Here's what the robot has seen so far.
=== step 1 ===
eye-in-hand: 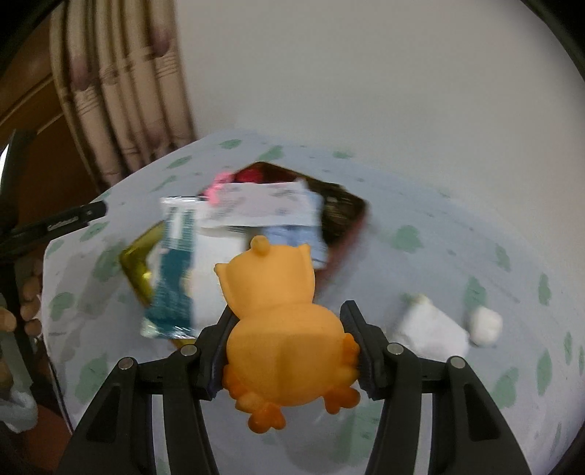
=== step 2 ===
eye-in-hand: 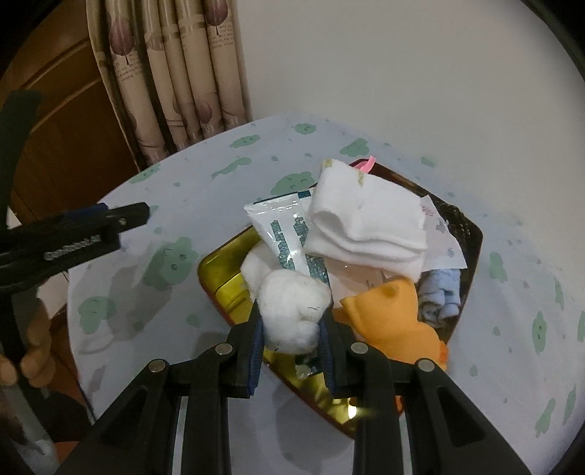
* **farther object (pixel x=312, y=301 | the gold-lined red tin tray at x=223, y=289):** gold-lined red tin tray at x=223, y=289
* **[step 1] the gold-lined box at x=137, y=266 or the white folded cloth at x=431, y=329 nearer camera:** white folded cloth
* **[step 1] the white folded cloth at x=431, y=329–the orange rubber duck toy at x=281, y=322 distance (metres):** 0.159
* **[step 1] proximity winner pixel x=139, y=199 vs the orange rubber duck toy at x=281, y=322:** orange rubber duck toy at x=281, y=322
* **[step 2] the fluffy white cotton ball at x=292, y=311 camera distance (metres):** 0.101
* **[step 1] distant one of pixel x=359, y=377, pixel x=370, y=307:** pixel x=370, y=307
